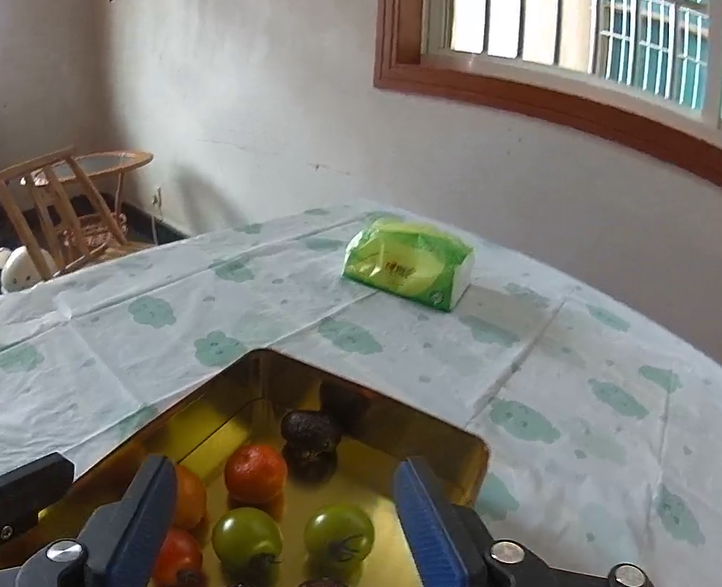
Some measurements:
(1) What distance separates the spot at pixel x=578, y=560 from the camera?
Solution: 9.0 inches
(2) What distance separates the spot at pixel x=222, y=46 from the camera?
Solution: 54.7 inches
(3) The spot at pixel x=183, y=488 is how far from the camera?
Solution: 8.4 inches
